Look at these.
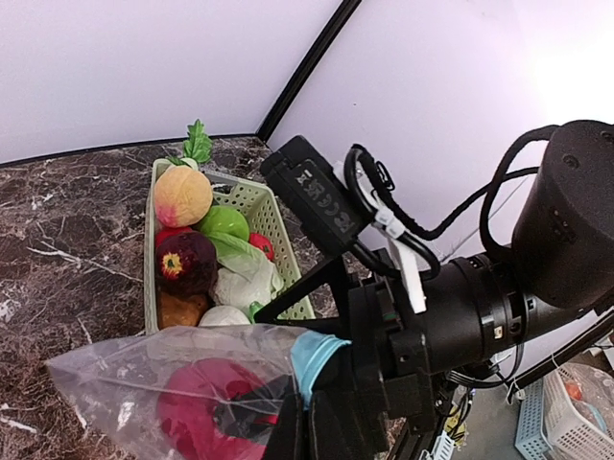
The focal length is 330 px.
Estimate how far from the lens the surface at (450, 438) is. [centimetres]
48.7 centimeters.

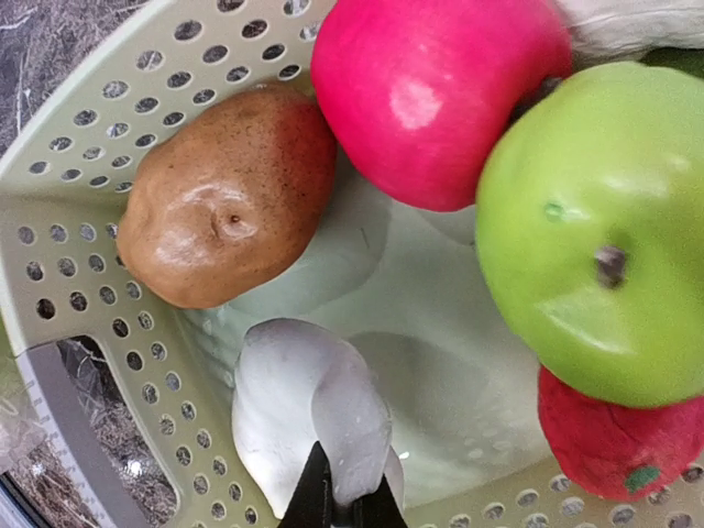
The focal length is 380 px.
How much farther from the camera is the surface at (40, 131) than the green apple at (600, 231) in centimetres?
3.5 centimeters.

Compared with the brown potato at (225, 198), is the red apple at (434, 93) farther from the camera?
No.

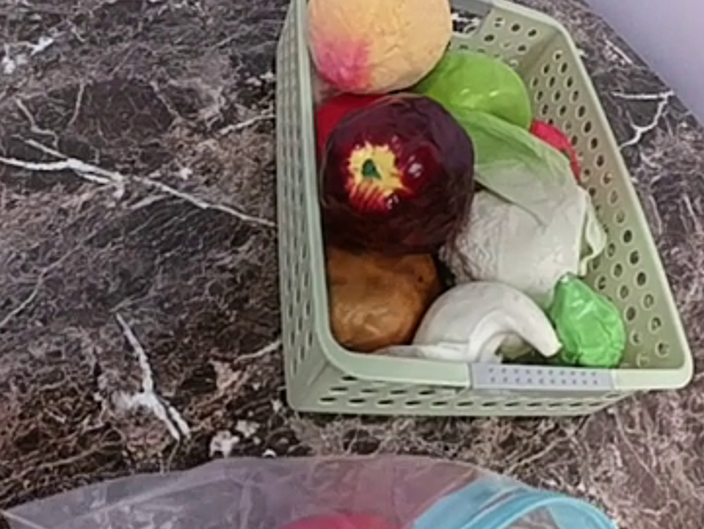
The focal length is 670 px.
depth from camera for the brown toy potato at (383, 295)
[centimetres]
30.9 centimeters.

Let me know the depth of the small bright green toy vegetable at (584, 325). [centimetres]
28.2 centimeters.

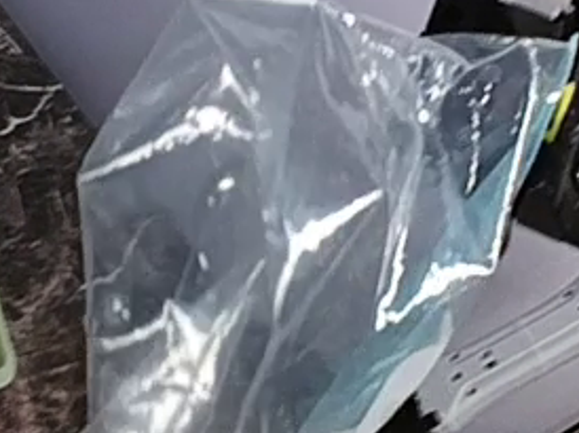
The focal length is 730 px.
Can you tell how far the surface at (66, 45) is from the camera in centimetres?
80.6 centimeters.

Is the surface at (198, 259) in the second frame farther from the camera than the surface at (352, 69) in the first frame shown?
No.

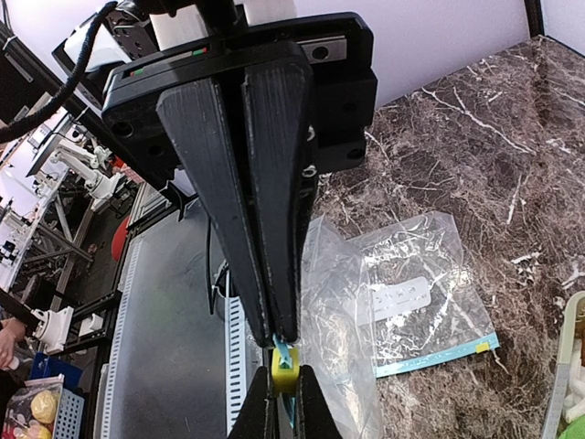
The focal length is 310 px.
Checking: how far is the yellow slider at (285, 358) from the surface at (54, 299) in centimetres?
336.2 centimeters.

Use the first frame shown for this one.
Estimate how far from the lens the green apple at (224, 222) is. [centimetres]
42.5 centimeters.

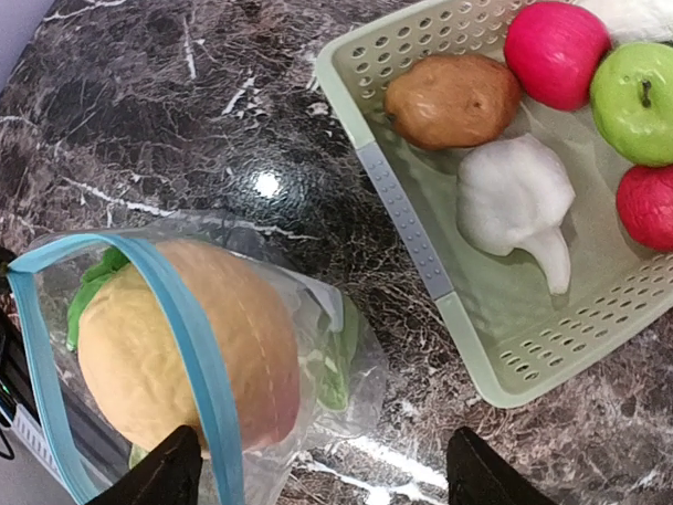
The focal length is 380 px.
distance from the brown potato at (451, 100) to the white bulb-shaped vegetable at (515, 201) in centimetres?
7.1 centimeters.

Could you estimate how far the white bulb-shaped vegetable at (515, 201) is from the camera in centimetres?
21.0 centimeters.

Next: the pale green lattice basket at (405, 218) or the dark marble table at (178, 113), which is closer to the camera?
The pale green lattice basket.

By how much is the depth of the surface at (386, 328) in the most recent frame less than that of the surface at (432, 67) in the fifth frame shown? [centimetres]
31.0 centimeters.

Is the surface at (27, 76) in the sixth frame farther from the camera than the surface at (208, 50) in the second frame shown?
Yes.

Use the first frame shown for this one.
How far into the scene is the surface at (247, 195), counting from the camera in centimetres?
56.0 centimeters.

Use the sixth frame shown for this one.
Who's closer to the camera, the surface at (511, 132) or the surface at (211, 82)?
The surface at (511, 132).

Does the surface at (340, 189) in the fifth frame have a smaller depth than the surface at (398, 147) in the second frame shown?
No.

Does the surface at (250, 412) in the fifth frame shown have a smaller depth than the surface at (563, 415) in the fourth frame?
Yes.

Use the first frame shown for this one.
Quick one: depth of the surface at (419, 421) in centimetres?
12.4 centimeters.

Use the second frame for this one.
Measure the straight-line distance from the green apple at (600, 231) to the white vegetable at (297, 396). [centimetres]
7.7 centimeters.

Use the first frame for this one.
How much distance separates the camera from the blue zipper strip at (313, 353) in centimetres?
9.9 centimeters.

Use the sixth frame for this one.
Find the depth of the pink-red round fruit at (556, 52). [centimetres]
18.0 centimeters.

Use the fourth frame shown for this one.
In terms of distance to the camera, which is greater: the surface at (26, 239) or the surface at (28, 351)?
The surface at (26, 239).

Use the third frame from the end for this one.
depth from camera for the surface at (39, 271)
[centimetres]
53.8 centimeters.

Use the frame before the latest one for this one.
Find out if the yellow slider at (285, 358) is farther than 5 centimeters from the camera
Yes.

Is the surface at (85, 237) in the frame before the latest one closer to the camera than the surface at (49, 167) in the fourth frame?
No.

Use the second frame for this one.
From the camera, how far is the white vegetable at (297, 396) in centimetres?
9.1 centimeters.

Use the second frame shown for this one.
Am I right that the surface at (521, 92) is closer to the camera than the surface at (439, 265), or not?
Yes.

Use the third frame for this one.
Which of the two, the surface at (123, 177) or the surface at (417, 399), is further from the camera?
The surface at (123, 177).

